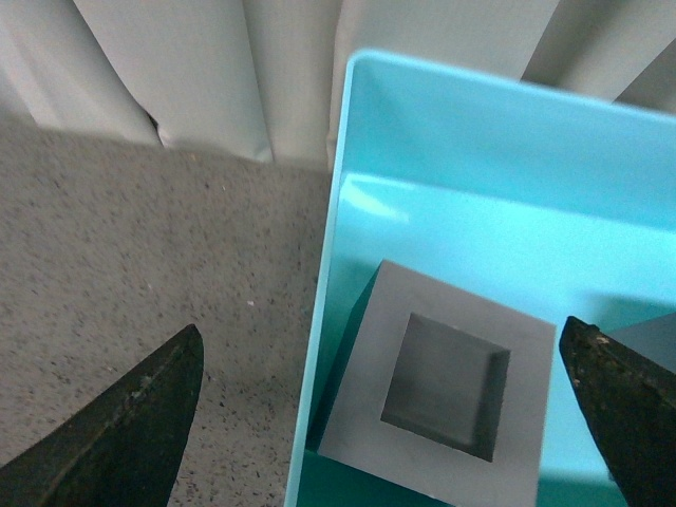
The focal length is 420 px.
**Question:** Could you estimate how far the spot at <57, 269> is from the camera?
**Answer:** 263 millimetres

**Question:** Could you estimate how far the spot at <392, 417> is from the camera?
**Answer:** 179 millimetres

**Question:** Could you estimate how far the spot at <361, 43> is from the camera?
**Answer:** 220 millimetres

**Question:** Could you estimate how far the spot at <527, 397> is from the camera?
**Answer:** 190 millimetres

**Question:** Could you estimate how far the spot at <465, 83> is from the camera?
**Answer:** 239 millimetres

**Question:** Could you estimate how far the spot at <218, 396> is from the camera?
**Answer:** 247 millimetres

